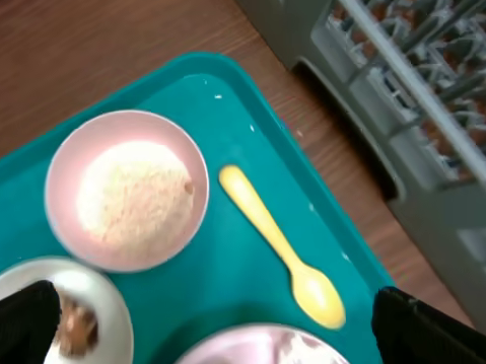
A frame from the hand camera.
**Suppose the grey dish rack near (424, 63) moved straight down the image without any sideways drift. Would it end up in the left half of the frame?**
no

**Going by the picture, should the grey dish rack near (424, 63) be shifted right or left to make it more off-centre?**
right

